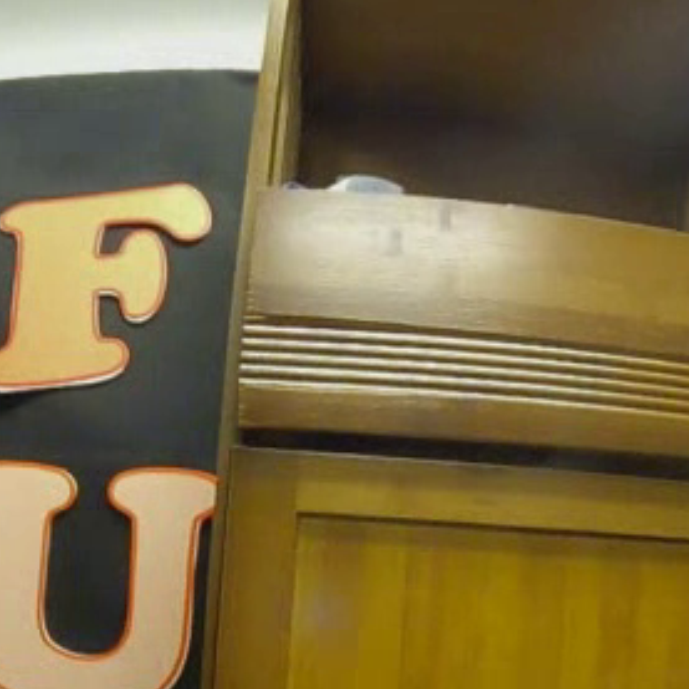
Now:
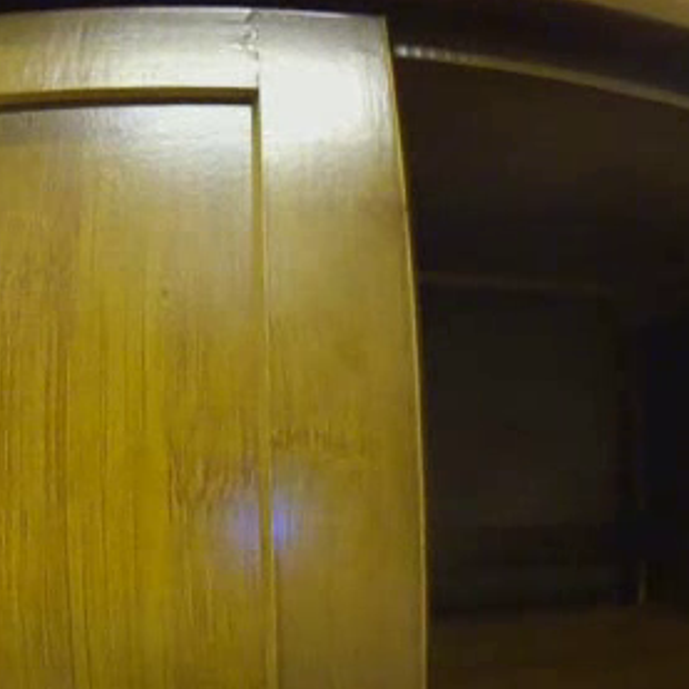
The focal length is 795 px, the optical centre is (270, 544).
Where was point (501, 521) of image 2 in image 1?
out of view
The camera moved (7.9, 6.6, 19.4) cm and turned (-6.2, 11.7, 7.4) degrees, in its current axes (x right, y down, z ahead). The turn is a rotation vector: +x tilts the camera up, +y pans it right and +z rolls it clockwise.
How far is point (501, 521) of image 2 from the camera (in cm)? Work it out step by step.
Match in image 1: out of view, so can't triangulate
Depth by eye ≈ 57.5 cm
